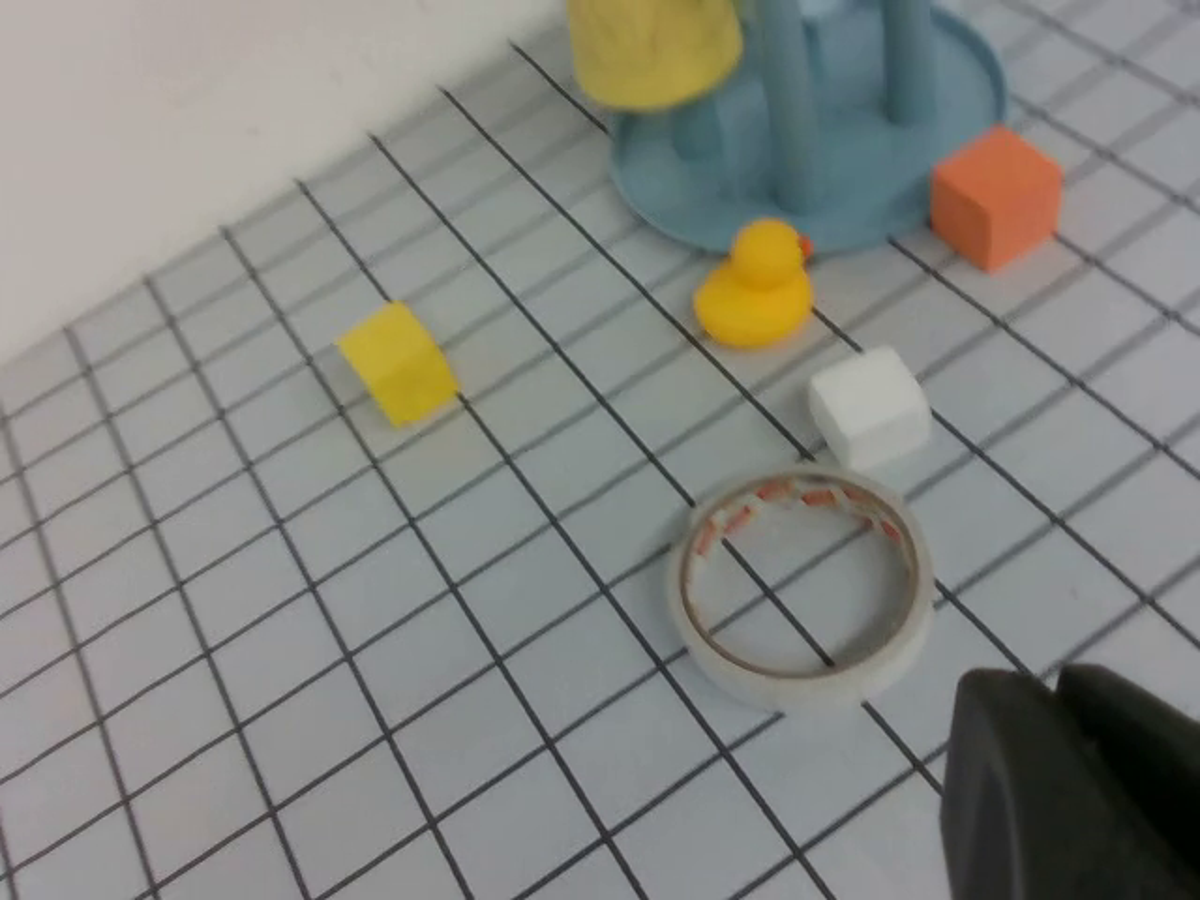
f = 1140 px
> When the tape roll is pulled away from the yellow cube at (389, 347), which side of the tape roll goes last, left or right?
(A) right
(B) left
B
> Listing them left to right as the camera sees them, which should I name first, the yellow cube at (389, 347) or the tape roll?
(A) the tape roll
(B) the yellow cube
B
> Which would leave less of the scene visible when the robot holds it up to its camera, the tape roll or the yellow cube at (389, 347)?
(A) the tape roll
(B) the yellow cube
A
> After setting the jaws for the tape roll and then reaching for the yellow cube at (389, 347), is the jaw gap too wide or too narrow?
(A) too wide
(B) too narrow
A
